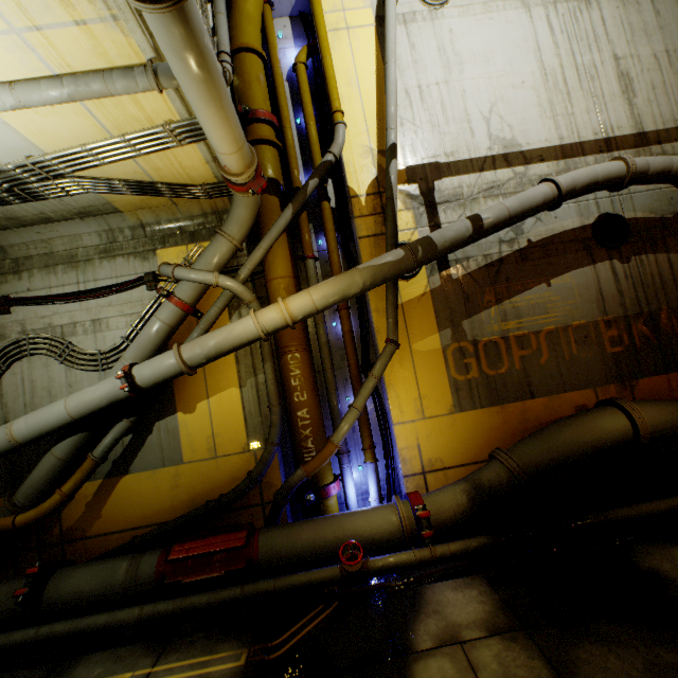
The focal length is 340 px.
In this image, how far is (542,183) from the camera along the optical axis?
6.41 metres

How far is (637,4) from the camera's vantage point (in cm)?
812

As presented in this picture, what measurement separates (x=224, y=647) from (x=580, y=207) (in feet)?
33.7

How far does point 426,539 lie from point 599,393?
496 cm

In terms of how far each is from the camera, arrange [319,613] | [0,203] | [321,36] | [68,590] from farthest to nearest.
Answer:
[321,36]
[0,203]
[68,590]
[319,613]

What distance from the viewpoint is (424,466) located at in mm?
6930

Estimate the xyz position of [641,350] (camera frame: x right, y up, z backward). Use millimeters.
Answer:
(6503, -239, -7289)

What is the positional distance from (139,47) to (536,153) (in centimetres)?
781

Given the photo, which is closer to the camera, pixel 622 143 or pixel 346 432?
pixel 346 432

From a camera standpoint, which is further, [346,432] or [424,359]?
[424,359]

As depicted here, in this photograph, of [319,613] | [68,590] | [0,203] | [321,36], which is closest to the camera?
[319,613]

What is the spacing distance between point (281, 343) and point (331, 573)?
13.2 ft

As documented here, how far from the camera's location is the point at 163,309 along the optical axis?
20.9 ft

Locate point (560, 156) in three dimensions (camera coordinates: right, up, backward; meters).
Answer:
(5.03, 4.14, -7.68)

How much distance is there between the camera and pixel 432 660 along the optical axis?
3.67 m

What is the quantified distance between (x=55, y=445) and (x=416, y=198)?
859 centimetres

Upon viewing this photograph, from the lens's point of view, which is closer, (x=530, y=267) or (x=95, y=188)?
(x=95, y=188)

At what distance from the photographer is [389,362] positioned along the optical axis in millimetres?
7117

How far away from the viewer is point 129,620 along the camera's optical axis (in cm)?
495

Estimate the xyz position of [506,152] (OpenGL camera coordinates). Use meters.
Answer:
(3.79, 4.23, -7.66)

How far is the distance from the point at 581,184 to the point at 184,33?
6757mm

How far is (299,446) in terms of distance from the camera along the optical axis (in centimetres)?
668

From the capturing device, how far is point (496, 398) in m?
7.11
